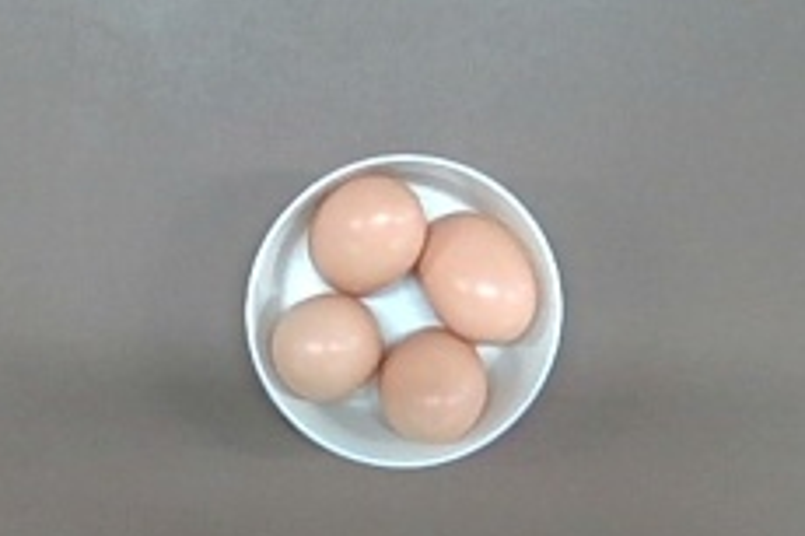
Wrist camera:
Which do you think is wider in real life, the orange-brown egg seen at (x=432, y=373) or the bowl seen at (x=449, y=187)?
bowl
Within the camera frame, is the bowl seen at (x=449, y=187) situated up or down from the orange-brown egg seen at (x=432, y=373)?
up
